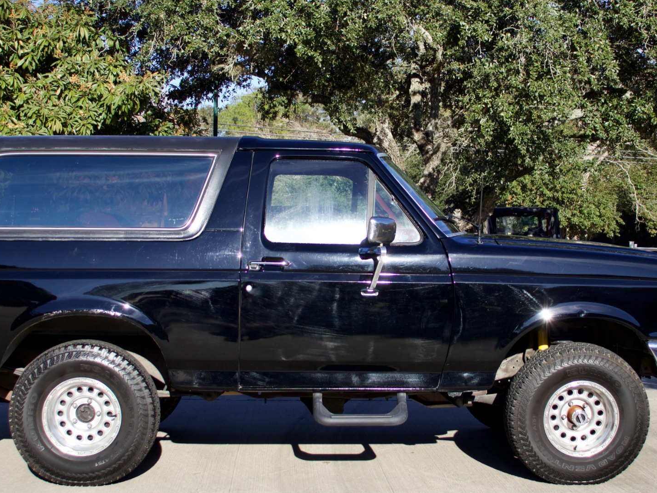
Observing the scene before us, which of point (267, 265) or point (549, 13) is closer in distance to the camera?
point (267, 265)

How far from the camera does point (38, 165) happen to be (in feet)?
14.4

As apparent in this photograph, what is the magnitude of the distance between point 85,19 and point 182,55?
8.21ft

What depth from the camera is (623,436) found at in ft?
14.6

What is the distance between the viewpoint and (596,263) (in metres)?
4.48

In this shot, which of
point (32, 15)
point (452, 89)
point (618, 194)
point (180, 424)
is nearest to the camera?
point (180, 424)

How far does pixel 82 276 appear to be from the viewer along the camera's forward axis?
415cm

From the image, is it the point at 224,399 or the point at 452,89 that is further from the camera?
the point at 452,89

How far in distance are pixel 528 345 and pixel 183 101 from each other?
41.0 ft

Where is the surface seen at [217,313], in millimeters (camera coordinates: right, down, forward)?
(-696, 418, 4203)

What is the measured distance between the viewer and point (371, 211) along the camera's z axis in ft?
14.5

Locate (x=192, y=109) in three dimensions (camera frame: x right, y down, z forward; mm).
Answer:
(-3205, -3209, 15661)

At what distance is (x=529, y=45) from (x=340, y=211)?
10180mm

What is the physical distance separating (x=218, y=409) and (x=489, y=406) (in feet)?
8.02

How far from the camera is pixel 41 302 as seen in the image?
13.5 feet

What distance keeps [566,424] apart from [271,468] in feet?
6.52

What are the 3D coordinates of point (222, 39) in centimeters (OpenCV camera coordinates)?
(-212, -413, 1331)

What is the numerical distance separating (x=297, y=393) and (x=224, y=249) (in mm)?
1075

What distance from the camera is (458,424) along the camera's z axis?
590 centimetres

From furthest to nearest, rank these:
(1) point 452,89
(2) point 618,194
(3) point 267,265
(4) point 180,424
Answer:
(2) point 618,194 → (1) point 452,89 → (4) point 180,424 → (3) point 267,265

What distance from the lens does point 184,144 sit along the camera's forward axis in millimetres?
4499

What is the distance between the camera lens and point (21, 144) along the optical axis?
440 centimetres

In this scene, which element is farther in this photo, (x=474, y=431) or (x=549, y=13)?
(x=549, y=13)
